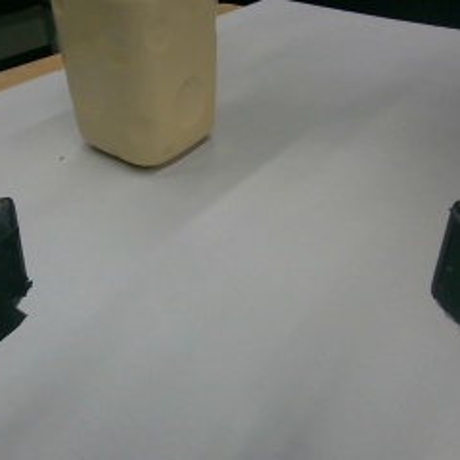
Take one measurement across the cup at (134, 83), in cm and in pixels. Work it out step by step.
Actual span ≈ 9.7 cm
Edges: (68, 83), (215, 83)
Apparent span = 215 - 68 = 147 px
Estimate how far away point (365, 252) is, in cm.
22.6
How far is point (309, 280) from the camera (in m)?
0.210
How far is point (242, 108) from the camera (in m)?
0.359
